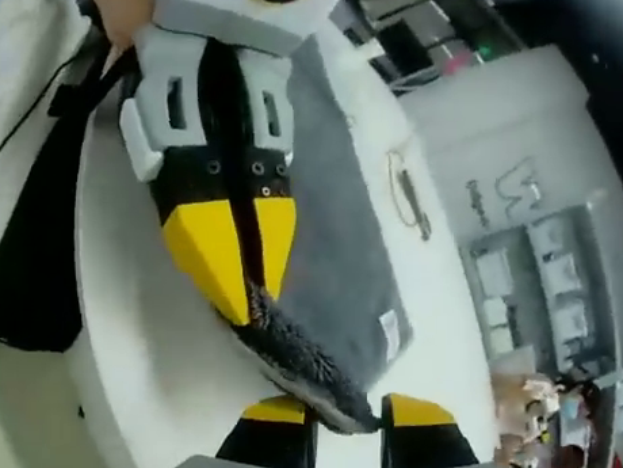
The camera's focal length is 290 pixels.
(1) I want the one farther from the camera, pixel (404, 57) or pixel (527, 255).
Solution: It's pixel (404, 57).
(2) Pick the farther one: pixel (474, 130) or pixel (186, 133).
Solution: It's pixel (474, 130).
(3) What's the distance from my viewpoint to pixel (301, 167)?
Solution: Approximately 26 centimetres.
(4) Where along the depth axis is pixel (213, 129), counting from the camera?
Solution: About 11 centimetres.
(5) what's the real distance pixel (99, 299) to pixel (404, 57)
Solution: It comes to 306 centimetres.
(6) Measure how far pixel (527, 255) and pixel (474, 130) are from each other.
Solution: roughly 118 centimetres
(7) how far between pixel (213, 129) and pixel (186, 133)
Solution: Looks like 3 centimetres.
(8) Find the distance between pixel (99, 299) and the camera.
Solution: 10 centimetres.
